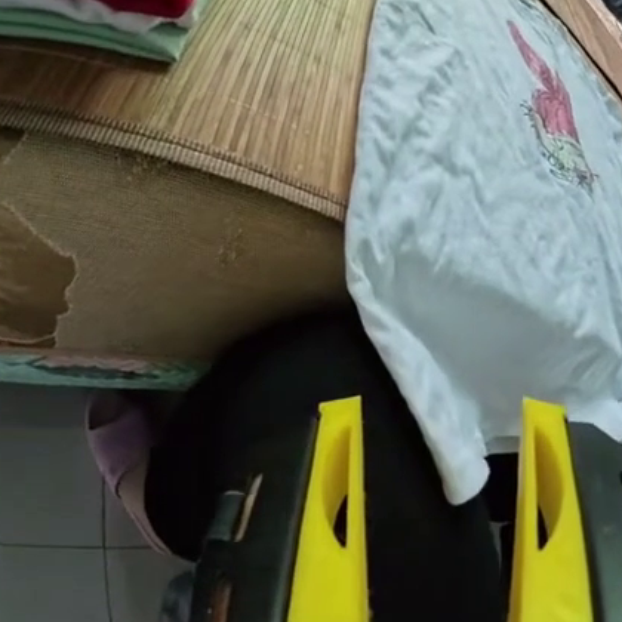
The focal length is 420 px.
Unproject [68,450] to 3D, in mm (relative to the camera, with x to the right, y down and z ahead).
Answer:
(-470, 227, 714)

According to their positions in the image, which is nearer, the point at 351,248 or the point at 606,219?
the point at 351,248

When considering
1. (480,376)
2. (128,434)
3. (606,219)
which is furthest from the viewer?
(128,434)

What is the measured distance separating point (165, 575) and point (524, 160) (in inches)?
35.63

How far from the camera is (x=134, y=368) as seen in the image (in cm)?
37.3

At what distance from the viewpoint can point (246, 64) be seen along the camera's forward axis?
26.6 cm

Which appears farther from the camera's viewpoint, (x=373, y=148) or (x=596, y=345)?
(x=596, y=345)

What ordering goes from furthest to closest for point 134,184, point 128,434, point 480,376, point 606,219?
point 128,434 > point 606,219 > point 480,376 > point 134,184

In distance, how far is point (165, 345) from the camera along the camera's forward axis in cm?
34.1

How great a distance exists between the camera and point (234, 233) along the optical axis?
258mm

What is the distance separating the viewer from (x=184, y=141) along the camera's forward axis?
0.744 ft

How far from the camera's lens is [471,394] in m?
0.30

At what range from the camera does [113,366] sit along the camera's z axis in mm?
367

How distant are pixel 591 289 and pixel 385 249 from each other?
0.32 m

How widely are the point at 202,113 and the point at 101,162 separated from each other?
63mm

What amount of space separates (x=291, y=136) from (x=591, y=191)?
478mm

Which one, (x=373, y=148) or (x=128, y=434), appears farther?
(x=128, y=434)

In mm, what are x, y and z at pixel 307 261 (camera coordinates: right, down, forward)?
(-3, -33, 281)

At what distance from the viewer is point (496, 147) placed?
15.95 inches

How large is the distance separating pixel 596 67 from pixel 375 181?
39.36 inches

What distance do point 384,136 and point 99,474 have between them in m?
0.75

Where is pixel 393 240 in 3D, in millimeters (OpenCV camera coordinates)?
(52, -48, 276)

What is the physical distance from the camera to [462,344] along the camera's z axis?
12.26 inches
